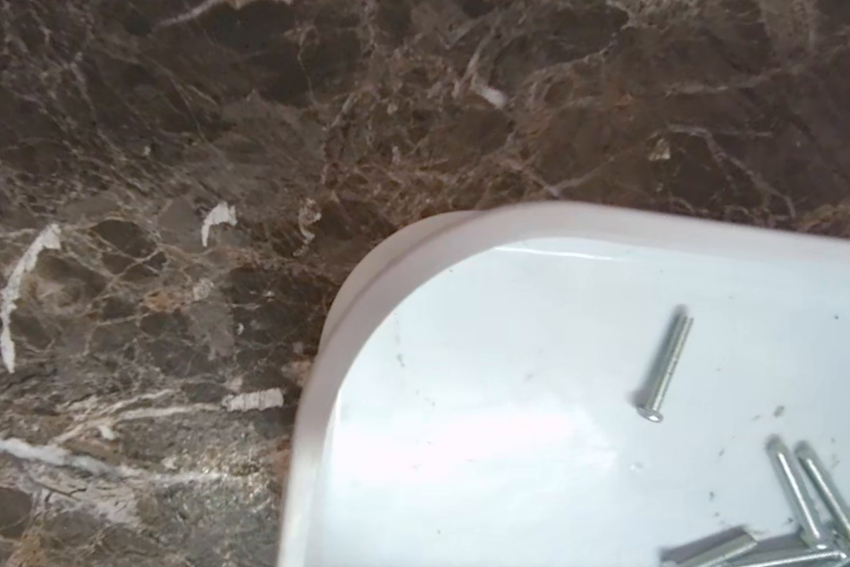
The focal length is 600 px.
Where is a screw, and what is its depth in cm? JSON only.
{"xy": [683, 322], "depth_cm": 18.6}
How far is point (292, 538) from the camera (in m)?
0.117
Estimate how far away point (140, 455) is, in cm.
17.9
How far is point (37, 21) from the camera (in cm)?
14.6
